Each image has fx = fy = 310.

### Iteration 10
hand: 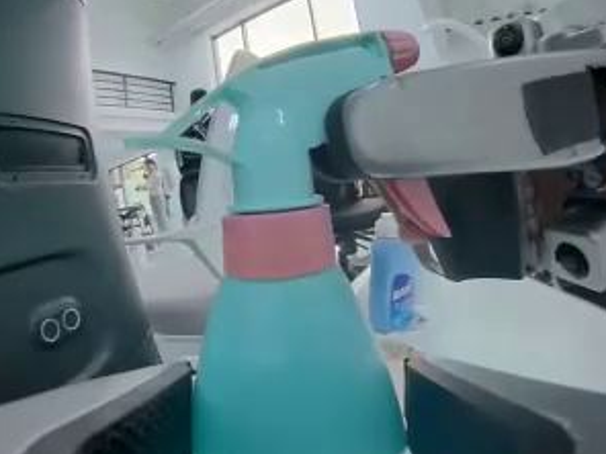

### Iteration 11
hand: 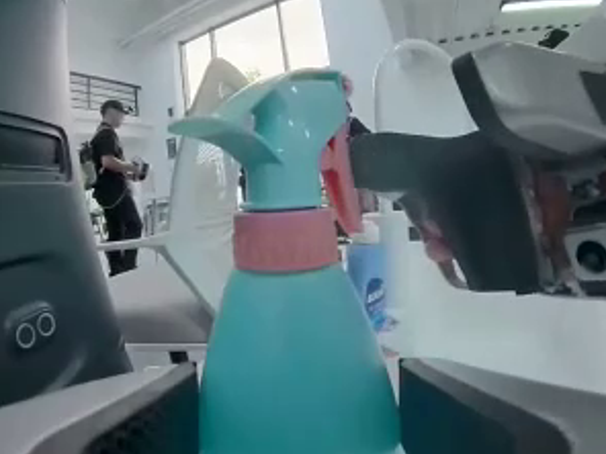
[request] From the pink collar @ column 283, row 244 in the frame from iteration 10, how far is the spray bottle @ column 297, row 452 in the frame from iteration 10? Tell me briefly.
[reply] About 6.7cm.
